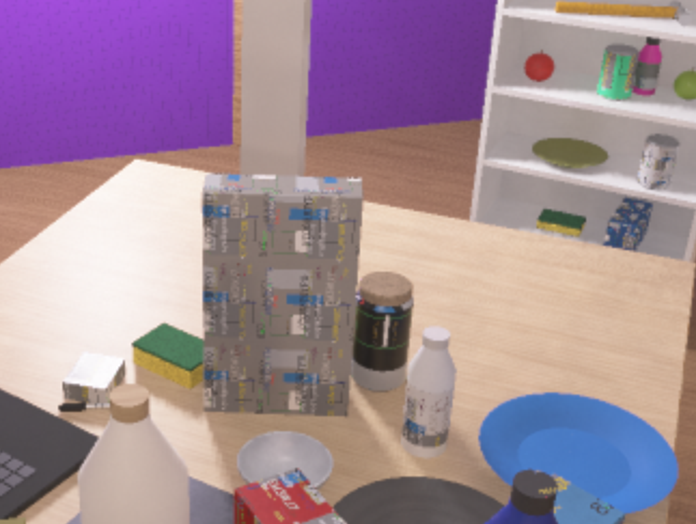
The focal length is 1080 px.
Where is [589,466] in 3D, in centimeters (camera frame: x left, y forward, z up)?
(-27.6, 126.3, -23.5)

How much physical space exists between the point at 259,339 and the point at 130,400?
1.518 ft

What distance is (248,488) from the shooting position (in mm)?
940

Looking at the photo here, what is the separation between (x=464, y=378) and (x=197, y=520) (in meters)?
0.43

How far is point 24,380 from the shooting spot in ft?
4.41

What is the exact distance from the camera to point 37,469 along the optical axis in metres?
1.18

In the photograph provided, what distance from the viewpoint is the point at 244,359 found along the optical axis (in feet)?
4.19

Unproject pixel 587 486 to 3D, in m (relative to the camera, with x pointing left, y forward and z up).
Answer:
(-0.267, 1.232, -0.251)

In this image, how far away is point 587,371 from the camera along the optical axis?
1.44 m

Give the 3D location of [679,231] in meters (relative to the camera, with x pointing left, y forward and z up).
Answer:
(-0.812, 2.733, 0.073)

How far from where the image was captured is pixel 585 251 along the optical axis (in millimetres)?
1747

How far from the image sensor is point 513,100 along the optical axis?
9.050 feet

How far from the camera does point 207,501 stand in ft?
3.84

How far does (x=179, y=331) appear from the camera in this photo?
140.8 cm
